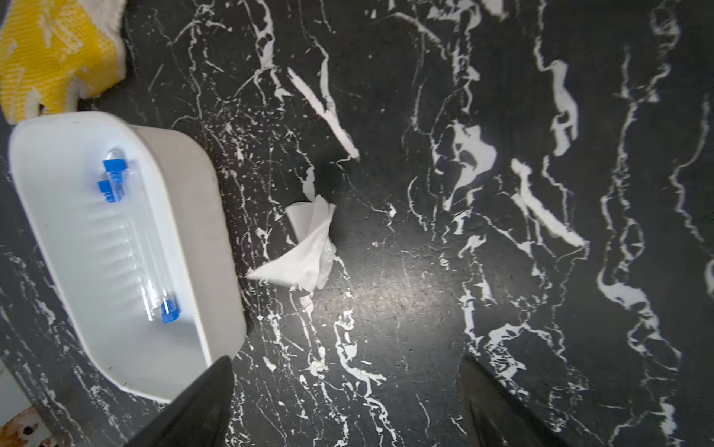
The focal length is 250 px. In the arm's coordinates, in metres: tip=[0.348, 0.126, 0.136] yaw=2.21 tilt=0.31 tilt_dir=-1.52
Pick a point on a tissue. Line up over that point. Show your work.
Tissue: at (308, 247)
Where the gripper would land: (386, 248)
Gap right in the picture: about -0.069 m
Gap up in the picture: about -0.006 m
Picture right, in the arm's axes = (cos(yaw), sin(yaw)) = (cos(2.21), sin(2.21)) = (-0.597, 0.803)
Picture up, in the arm's axes = (-sin(yaw), cos(yaw)) = (-0.803, -0.597)
Move = gap right * picture right + gap up * picture up = -0.069 * (-0.597, 0.803) + (-0.006) * (-0.803, -0.597) = (0.046, -0.052) m
New position = tip + move = (0.348, 0.126) + (0.046, -0.052) = (0.394, 0.074) m
Length of the move = sqrt(0.046^2 + (-0.052)^2) = 0.069 m
Lined up to begin with (within 0.02 m)? 0.069 >= 0.02, so no
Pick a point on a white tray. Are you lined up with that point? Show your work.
White tray: at (201, 201)
Where the gripper would land: (386, 248)
Gap right in the picture: about -0.149 m
Gap up in the picture: about 0.034 m
Picture right, in the arm's axes = (cos(yaw), sin(yaw)) = (cos(2.21), sin(2.21)) = (-0.597, 0.803)
Picture up, in the arm's axes = (-sin(yaw), cos(yaw)) = (-0.803, -0.597)
Move = gap right * picture right + gap up * picture up = -0.149 * (-0.597, 0.803) + 0.034 * (-0.803, -0.597) = (0.062, -0.140) m
New position = tip + move = (0.348, 0.126) + (0.062, -0.140) = (0.410, -0.014) m
Length of the move = sqrt(0.062^2 + (-0.140)^2) = 0.153 m
Lined up (within 0.02 m)? 0.153 >= 0.02, so no
